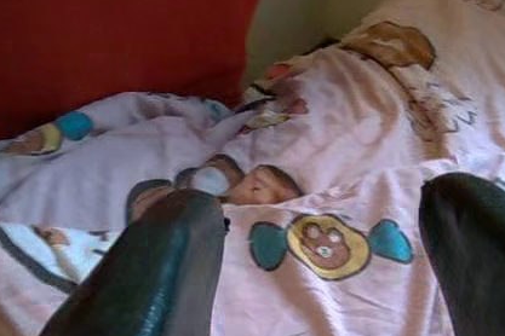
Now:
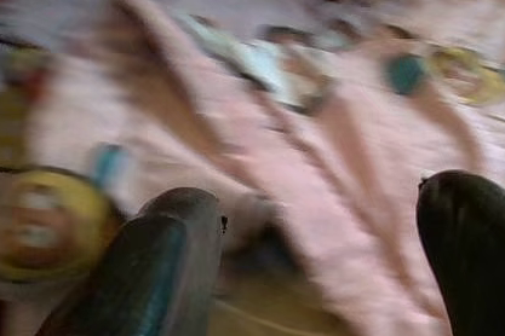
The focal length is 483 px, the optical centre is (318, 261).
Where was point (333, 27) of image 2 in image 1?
[217, 161]
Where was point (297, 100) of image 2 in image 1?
hidden
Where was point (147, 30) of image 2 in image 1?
out of view
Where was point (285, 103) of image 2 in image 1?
hidden
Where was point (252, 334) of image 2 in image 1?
out of view
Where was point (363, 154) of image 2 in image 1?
out of view
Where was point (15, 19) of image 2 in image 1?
out of view
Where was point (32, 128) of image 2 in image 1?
out of view
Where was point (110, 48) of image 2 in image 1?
out of view
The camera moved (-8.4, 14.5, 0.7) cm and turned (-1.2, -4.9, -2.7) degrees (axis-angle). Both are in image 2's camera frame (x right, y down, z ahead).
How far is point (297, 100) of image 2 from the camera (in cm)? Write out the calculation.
Same point in image 1: hidden, so can't triangulate
Depth by eye ≈ 37.0 cm
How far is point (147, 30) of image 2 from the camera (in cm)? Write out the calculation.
Same point in image 1: out of view, so can't triangulate
Depth by eye ≈ 33.4 cm
